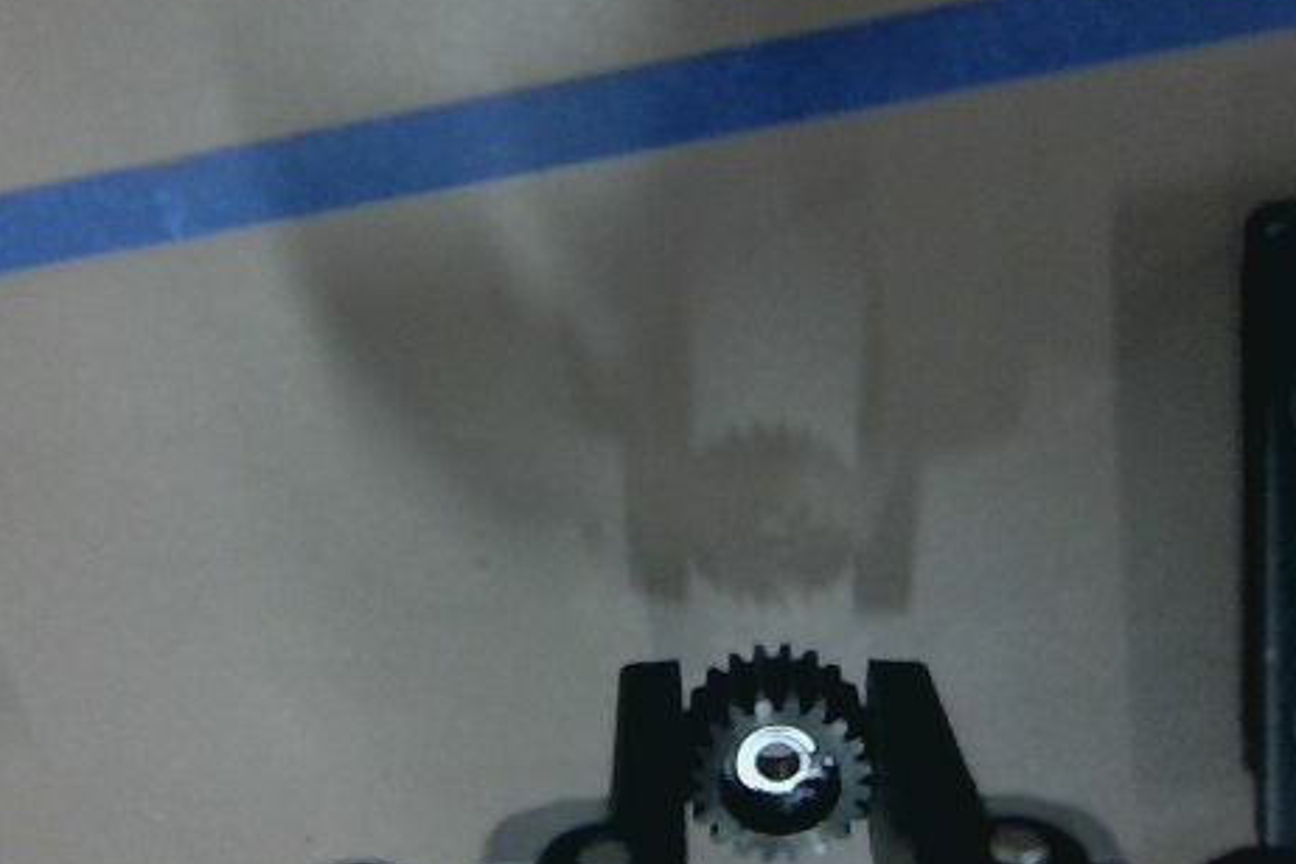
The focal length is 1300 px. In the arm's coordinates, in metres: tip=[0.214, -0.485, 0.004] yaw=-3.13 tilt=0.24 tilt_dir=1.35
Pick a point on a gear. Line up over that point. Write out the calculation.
Gear: pixel (781, 764)
Where the gripper would land: (773, 743)
Gap right in the image: about 0.000 m
Gap up in the image: about 0.005 m
Image right, in the arm's axes = (cos(yaw), sin(yaw)) = (cos(-3.13), sin(-3.13)) = (-1.000, -0.012)
Image up, in the arm's axes = (-sin(yaw), cos(yaw)) = (0.012, -1.000)
Move = gap right * image right + gap up * image up = 0.000 * (-1.000, -0.012) + 0.005 * (0.012, -1.000) = (0.000, -0.005) m
Target = tip + move = (0.214, -0.485) + (0.000, -0.005) = (0.214, -0.490) m
Distance to move = sqrt(0.000^2 + (-0.005)^2) = 0.005 m
Lined up before moving (within 0.02 m)? 0.005 < 0.02, so yes
